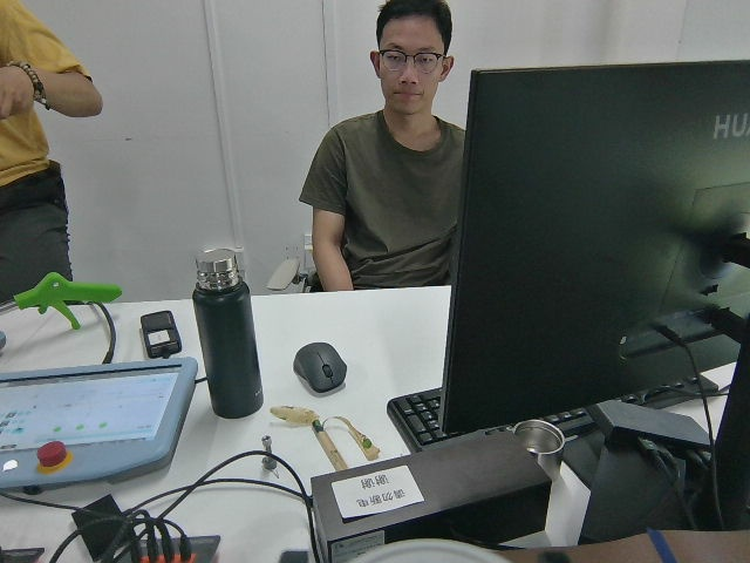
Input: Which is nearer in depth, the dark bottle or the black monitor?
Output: The black monitor is closer.
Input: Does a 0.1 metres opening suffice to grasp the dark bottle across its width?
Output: yes
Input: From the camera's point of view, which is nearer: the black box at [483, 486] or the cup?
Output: It looks like the black box is nearer.
